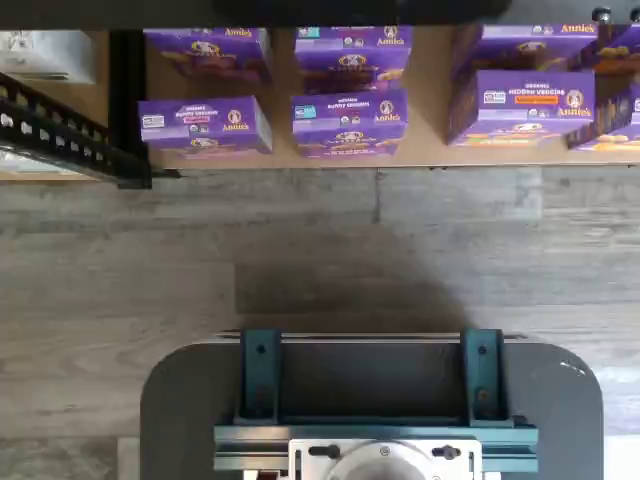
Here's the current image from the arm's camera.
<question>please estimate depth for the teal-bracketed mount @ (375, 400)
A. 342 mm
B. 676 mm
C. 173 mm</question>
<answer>B</answer>
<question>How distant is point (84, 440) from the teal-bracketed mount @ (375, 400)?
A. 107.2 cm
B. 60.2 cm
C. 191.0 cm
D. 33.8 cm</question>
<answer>B</answer>
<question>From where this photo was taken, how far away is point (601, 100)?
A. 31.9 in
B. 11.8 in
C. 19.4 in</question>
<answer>A</answer>
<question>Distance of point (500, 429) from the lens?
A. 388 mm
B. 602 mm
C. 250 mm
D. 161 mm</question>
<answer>B</answer>
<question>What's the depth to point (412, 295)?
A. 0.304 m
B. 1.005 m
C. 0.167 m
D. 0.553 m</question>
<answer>B</answer>
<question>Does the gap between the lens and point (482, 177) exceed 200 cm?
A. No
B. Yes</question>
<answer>A</answer>
